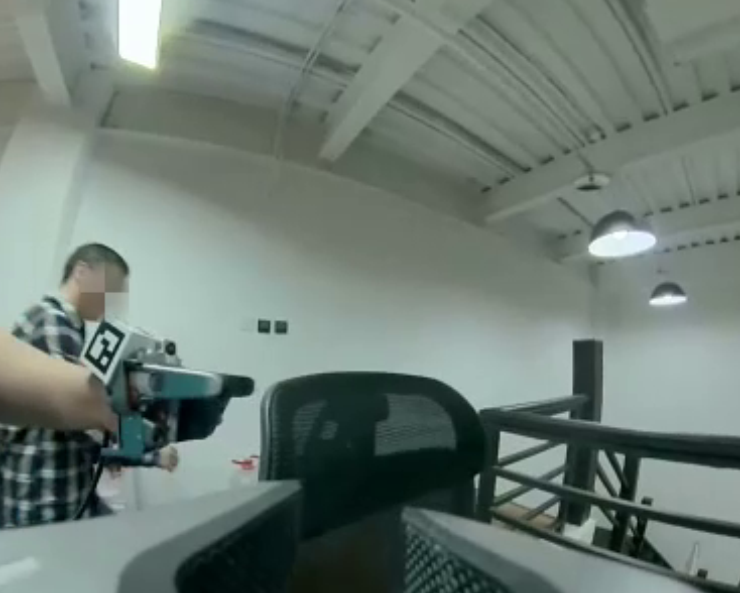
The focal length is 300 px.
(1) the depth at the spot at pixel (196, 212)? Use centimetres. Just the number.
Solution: 212.3
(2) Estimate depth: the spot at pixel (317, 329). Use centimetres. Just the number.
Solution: 244.9
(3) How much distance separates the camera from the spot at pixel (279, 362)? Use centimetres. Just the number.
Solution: 226.6
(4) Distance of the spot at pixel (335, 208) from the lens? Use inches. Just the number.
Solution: 105.9
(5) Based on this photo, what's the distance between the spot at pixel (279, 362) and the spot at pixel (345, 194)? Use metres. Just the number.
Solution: 1.610
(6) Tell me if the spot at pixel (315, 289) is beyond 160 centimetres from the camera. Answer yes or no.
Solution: Yes
